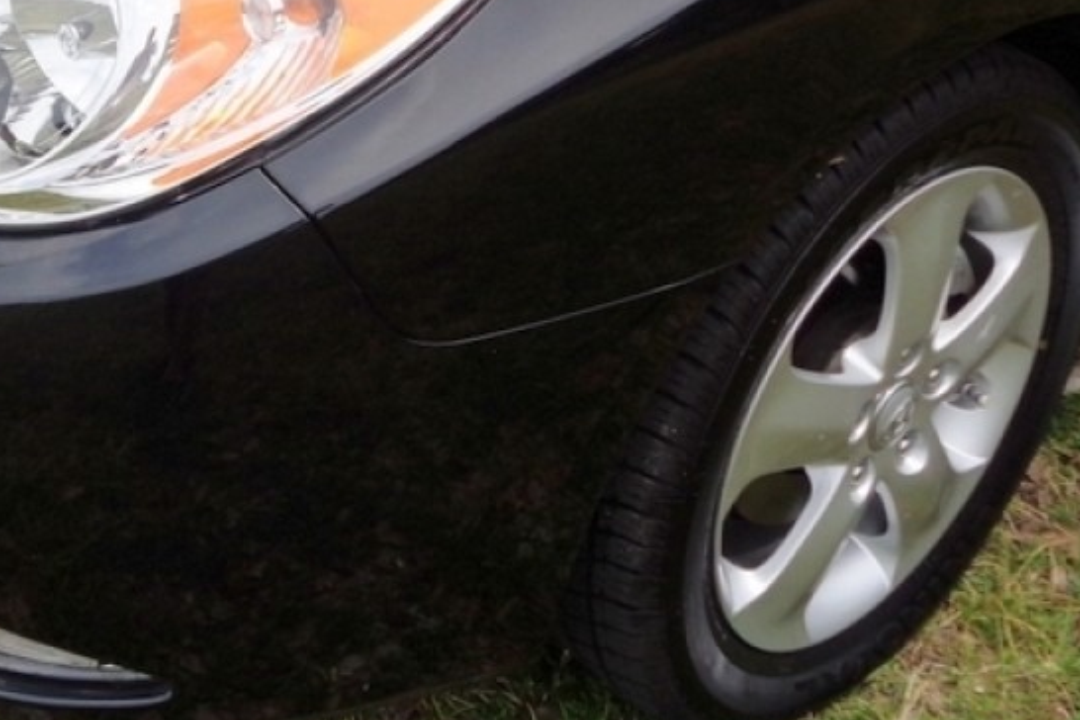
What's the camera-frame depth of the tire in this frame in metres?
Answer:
1.75 meters
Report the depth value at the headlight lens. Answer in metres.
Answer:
1.51 meters
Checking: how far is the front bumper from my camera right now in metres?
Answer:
1.46 meters
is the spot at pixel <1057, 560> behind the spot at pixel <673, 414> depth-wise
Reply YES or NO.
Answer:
YES
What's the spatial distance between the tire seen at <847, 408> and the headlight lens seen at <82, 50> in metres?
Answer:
0.65 meters
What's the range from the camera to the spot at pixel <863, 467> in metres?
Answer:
1.80 meters
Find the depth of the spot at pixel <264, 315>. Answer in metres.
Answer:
1.44 meters
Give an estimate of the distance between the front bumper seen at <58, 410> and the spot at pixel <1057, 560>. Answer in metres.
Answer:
1.02 meters
